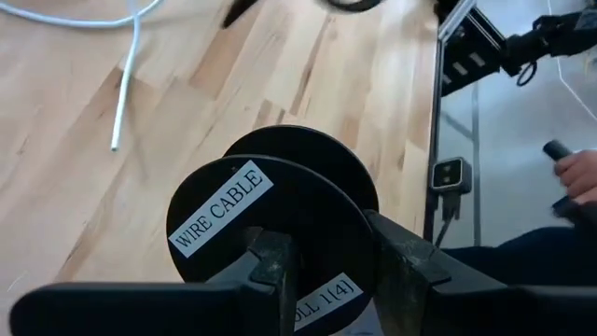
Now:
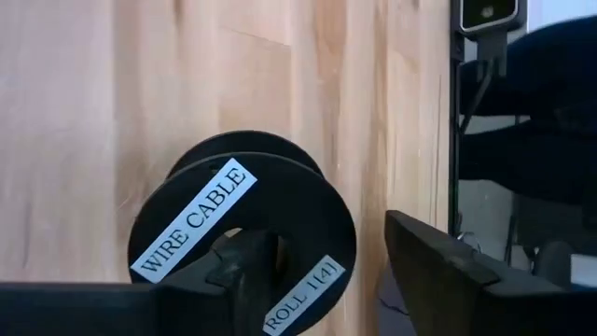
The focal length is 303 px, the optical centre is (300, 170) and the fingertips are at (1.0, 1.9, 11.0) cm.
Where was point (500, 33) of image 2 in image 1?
[455, 193]
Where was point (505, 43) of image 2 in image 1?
[459, 200]
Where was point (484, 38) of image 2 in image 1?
[447, 195]
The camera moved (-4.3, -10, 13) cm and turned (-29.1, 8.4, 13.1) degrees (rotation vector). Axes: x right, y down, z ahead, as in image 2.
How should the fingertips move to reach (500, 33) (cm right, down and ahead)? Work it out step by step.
In image 1: (455, 193)
Lens distortion: small
Without the rotation = (455, 193) rotated by (29.1, -8.4, -13.1) degrees = (400, 0)
Disparity in x = 400 - 500 = -100 px
Pixels from centre = 400 - 300 = 100 px
Depth = (focal length * move right - pixels from centre * move ahead) / disparity = (303 * (-4.3) - 100 * 13) / (-100) = (-1302.9 - 1300) / (-100) = -2602.9 / (-100) = 26.0 cm
Right of the camera ~ 17.4 cm
Down from the camera ~ -12.0 cm
Offset = (right, down, depth) - fingertips = (17.4, -12.0, 26.0) - (1.0, 1.9, 11.0) = (16.4, -13.9, 15.0) cm
Would closing now pinch that exact spot? no
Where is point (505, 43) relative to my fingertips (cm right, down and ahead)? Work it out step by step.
In image 1: (459, 200)
Lens distortion: small
Without the rotation = (459, 200) rotated by (29.1, -8.4, -13.1) degrees = (404, 8)
Disparity in x = 404 - 505 = -101 px
Pixels from centre = 404 - 300 = 104 px
Depth = (focal length * move right - pixels from centre * move ahead) / disparity = (303 * (-4.3) - 104 * 13) / (-101) = (-1302.9 - 1352) / (-101) = -2654.9 / (-101) = 26.3 cm
Right of the camera ~ 18.1 cm
Down from the camera ~ -11.1 cm
Offset = (right, down, depth) - fingertips = (18.1, -11.1, 26.3) - (1.0, 1.9, 11.0) = (17.1, -13.0, 15.3) cm
Would closing now pinch that exact spot? no
